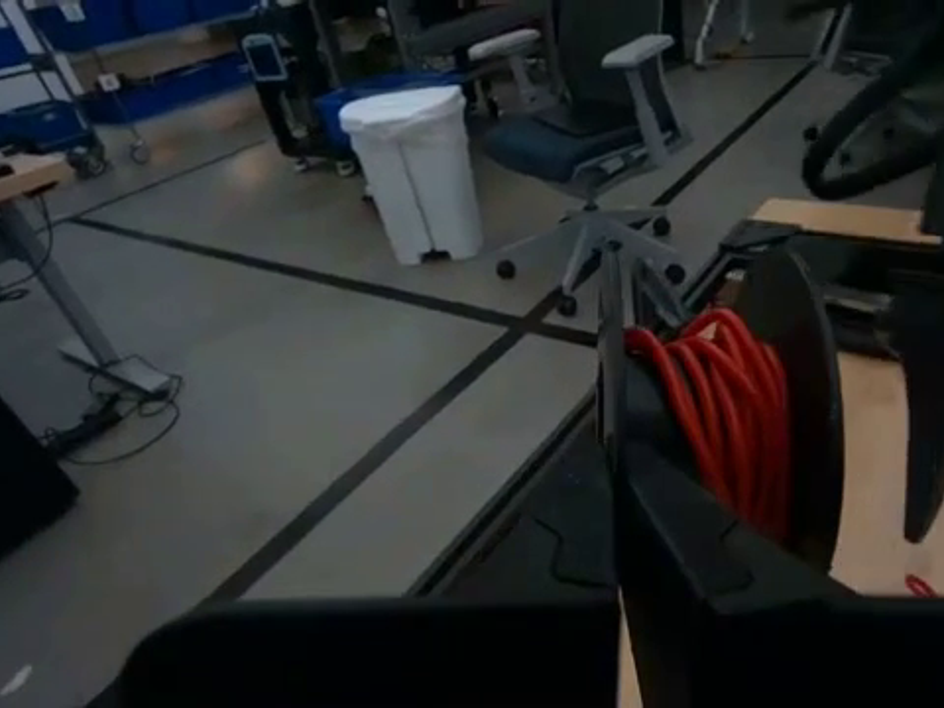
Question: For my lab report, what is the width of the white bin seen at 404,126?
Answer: About 1.2 feet.

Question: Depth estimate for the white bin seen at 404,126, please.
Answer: 7.2 feet, roughly.

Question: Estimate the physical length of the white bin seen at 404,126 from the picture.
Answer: Estimated 2.0 feet.

